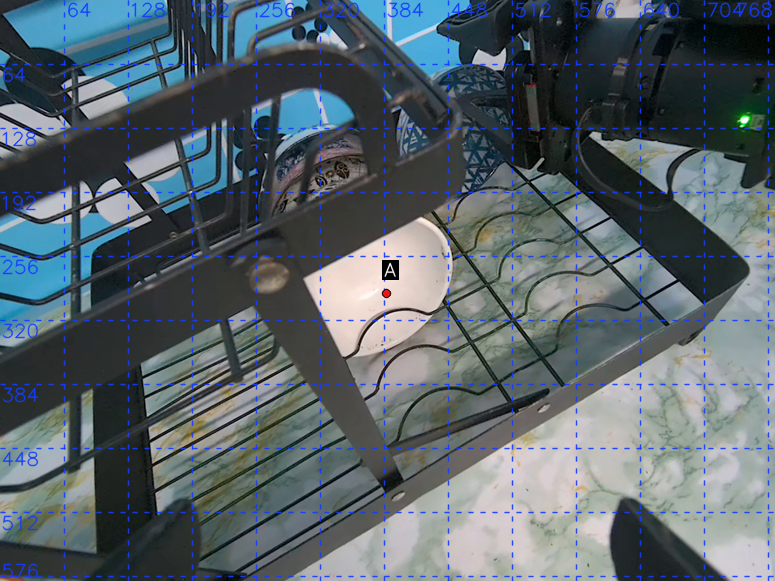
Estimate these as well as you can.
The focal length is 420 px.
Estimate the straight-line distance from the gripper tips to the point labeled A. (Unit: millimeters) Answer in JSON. {"estimate_mm": 251}
